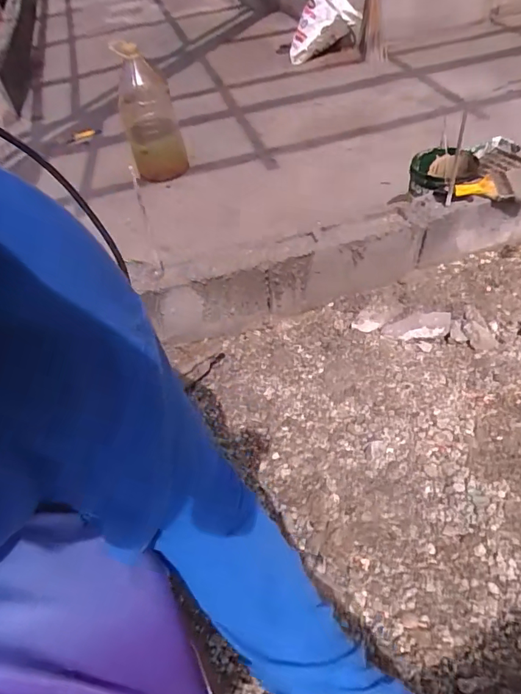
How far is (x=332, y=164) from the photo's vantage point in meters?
1.643

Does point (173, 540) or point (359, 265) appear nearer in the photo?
point (173, 540)

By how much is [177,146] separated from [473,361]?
129.4 centimetres

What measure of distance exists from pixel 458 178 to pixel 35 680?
4.246 feet

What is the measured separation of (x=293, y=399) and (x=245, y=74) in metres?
2.170

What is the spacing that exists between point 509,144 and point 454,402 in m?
1.100

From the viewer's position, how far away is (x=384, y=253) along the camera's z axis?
1138 mm

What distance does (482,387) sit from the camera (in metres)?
0.824

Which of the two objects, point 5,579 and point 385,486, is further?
point 385,486

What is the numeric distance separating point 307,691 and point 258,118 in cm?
195.6

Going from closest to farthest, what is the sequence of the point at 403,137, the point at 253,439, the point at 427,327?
1. the point at 253,439
2. the point at 427,327
3. the point at 403,137

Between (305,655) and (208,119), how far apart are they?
80.66 inches

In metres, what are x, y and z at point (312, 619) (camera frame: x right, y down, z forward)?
(0.046, 0.243, 0.409)

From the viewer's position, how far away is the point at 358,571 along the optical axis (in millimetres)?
636

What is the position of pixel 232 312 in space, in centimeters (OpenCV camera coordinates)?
(-6.9, -8.4, 111.4)

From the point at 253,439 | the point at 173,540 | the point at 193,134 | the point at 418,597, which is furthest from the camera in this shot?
the point at 193,134

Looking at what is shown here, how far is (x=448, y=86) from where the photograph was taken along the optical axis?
2002 millimetres

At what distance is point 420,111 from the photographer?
1889 millimetres

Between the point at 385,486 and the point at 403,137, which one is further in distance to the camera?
the point at 403,137

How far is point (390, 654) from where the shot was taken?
0.558 m

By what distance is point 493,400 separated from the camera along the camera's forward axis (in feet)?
2.632

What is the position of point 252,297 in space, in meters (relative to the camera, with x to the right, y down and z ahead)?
(-0.018, -0.119, 1.111)

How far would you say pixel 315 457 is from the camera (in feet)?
2.556
